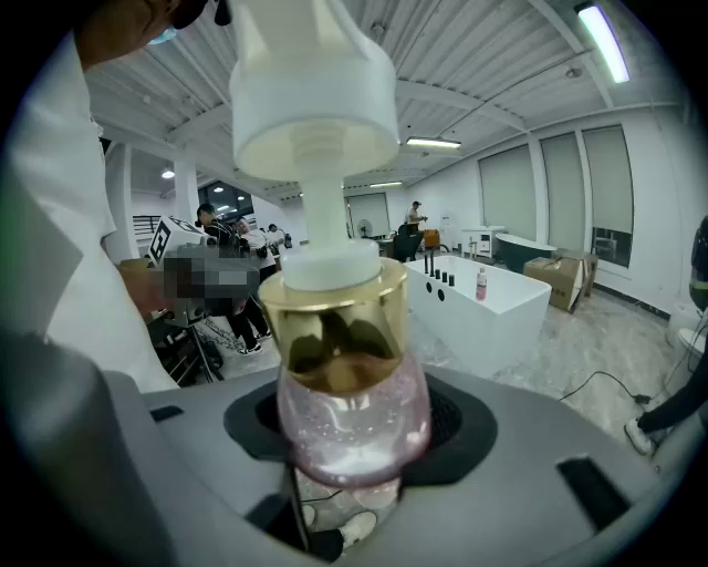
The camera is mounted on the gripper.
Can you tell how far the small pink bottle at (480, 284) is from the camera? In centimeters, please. Estimated at 87.2 cm.
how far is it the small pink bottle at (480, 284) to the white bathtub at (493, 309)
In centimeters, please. About 17.1 cm.
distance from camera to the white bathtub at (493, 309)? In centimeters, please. Its depth is about 78.7 cm.
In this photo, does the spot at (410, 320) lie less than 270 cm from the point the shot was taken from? Yep
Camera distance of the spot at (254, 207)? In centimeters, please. 604.4 cm.
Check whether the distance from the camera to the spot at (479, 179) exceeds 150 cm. Yep
